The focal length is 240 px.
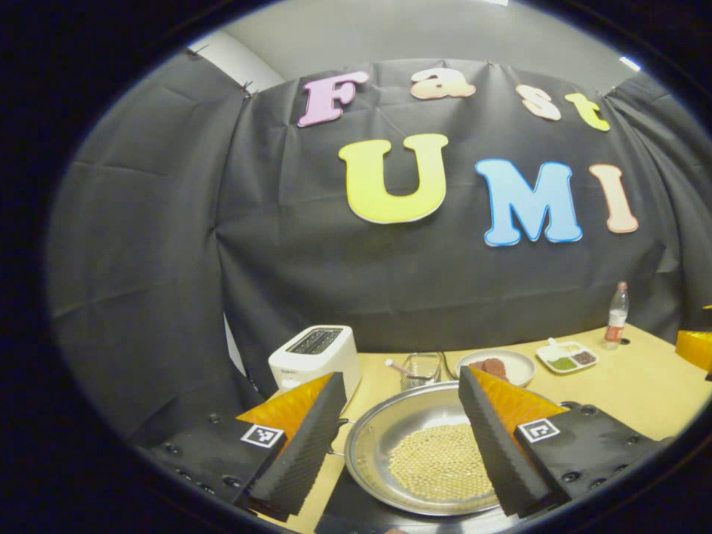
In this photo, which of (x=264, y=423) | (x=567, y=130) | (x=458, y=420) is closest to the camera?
(x=264, y=423)

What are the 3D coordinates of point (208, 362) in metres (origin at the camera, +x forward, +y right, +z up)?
(0.610, -0.503, -0.342)

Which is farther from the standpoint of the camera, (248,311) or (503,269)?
(248,311)

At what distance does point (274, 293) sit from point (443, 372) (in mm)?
610

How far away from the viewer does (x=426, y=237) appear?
651 millimetres

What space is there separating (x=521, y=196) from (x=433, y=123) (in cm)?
41.0

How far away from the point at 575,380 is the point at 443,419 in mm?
375

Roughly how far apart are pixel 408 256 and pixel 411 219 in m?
0.121

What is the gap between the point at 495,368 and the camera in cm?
47.4

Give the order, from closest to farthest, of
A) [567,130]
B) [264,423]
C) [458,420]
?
[264,423]
[458,420]
[567,130]

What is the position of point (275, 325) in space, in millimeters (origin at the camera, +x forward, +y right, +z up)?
(799, -296, -233)

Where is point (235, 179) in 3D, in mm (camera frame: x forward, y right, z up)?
(786, -485, 380)

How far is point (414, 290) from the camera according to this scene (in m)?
0.679

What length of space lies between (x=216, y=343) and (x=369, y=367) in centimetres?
52.3

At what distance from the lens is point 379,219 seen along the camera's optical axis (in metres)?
0.680

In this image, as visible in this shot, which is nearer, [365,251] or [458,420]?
[458,420]

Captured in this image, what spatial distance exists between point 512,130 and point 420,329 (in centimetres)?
84.9

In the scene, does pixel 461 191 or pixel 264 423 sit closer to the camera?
pixel 264 423

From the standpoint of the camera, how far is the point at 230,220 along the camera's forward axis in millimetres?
793

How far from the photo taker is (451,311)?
659 mm

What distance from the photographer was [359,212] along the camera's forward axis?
692 millimetres

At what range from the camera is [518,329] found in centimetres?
60.2

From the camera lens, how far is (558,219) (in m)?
0.537
